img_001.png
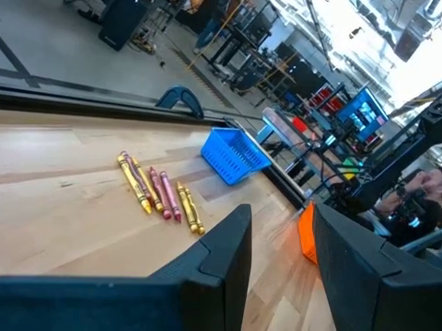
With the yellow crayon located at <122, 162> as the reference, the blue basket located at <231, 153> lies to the right in the picture.
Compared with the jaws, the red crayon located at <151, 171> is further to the left in the image.
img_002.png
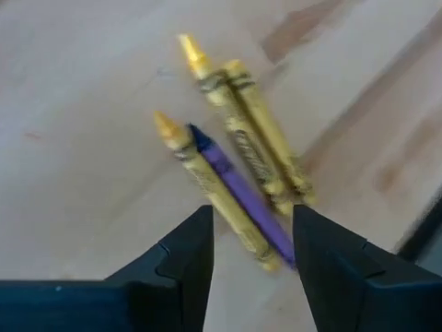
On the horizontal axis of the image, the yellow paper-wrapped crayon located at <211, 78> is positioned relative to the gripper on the left.
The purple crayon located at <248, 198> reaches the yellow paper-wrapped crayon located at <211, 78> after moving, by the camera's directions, 1.6 centimetres left, 5.2 centimetres up and 1.1 centimetres back.
